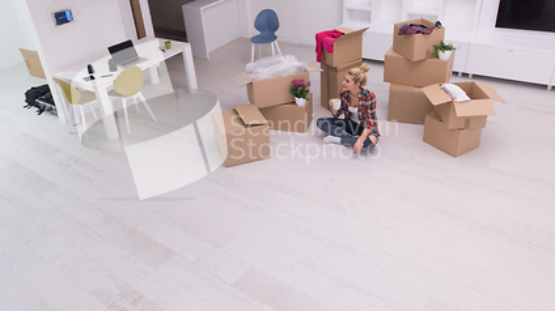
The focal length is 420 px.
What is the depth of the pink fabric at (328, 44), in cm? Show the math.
Endpoints: (336, 29), (317, 62)
Actual span ≈ 38.1 cm
Span in pixels = √((336 − 317)² + (62 − 29)²) = 38 px
Depth = focal length × actual span ÷ span in pixels = 420 × 38.1 ÷ 38 = 421.1 cm
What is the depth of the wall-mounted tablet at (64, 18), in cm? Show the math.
Endpoints: (53, 19), (72, 15)
Actual span ≈ 20.5 cm
Span in pixels = √((72 − 53)² + (19 − 15)²) = 19 px
Depth = focal length × actual span ÷ span in pixels = 420 × 20.5 ÷ 19 = 453.2 cm
